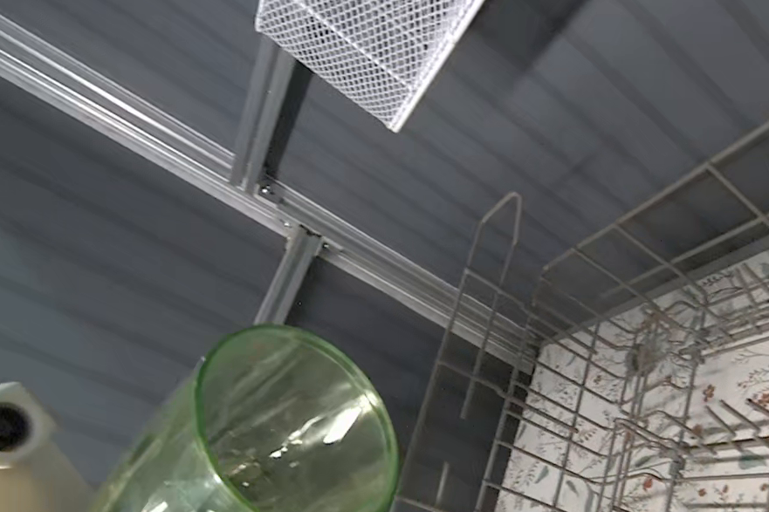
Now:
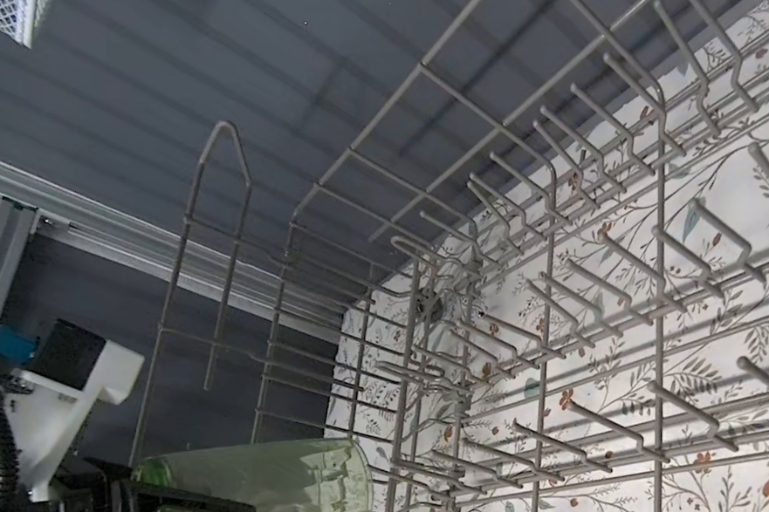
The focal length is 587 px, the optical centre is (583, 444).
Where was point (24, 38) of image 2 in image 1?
[395, 127]
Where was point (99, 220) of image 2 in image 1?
[363, 248]
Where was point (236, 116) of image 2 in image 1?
[504, 178]
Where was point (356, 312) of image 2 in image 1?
[558, 348]
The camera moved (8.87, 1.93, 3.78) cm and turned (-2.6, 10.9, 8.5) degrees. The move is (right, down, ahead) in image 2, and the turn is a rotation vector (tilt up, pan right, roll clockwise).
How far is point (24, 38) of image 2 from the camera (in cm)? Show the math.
In image 1: (395, 127)
Lens distortion: small, but non-square pixels can throw off triangulation
Depth by eye ≈ 36.2 cm
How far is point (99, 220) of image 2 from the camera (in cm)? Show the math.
In image 1: (363, 248)
Lens distortion: small, but non-square pixels can throw off triangulation
Depth by eye ≈ 72.4 cm
